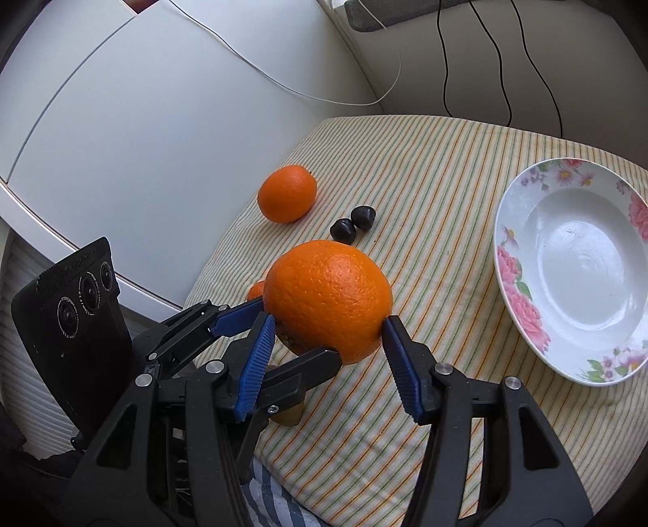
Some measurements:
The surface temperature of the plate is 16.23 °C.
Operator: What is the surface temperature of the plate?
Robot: The surface temperature of the plate is 16.23 °C.
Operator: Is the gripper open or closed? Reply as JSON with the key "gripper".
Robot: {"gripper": "open"}
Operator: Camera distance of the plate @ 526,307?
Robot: Around 11.0 centimeters.
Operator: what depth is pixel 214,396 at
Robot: Around 6.1 centimeters.
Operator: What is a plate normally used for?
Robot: A plate is normally used for serving or holding food.
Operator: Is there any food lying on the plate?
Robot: No, the plate is empty.
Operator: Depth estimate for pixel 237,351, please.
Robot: Around 8.4 centimeters.
